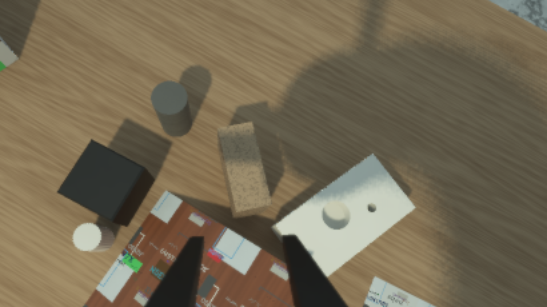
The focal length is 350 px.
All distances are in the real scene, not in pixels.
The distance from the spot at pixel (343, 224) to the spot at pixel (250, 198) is 9 centimetres.
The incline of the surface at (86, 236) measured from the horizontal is 0 degrees.
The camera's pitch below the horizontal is 71 degrees.
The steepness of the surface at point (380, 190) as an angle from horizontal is 0 degrees.
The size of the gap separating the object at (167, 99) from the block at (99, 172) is 4 centimetres.
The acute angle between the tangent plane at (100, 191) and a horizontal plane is 0 degrees.
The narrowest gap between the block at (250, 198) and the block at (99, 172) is 6 centimetres.
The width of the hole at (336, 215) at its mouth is 2 centimetres.
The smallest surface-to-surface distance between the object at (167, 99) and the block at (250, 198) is 3 centimetres.
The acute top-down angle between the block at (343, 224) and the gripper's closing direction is 35 degrees.
